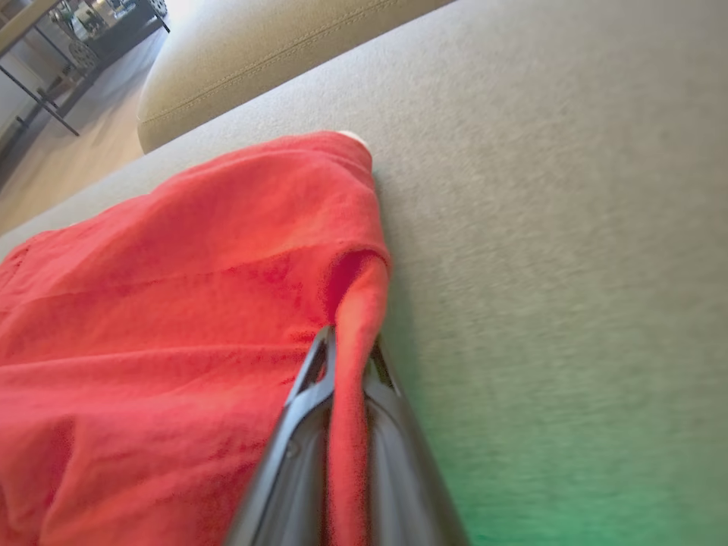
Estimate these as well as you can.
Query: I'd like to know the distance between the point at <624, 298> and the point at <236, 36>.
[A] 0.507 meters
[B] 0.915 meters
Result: A
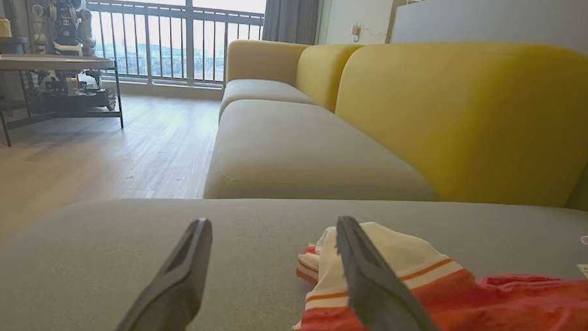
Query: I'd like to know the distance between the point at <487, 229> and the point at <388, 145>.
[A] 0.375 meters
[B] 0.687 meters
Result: B
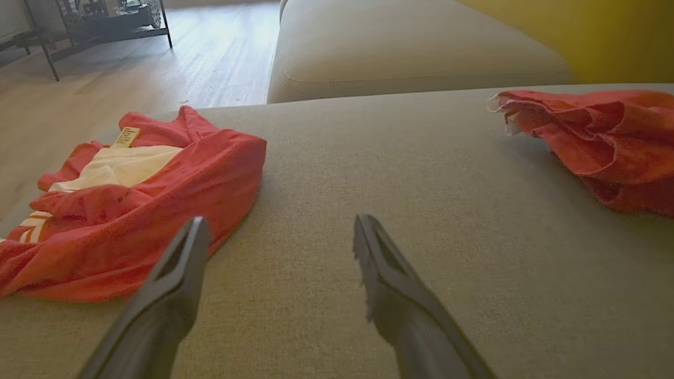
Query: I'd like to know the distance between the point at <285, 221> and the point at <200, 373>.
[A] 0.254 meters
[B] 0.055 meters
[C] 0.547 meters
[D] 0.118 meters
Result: D
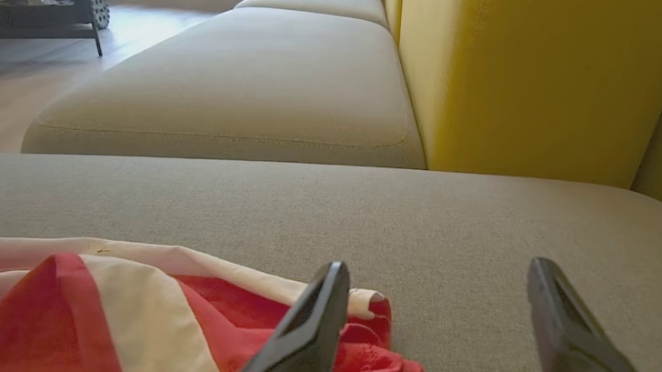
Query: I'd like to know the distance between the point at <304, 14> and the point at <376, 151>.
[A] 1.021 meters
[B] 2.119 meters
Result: A
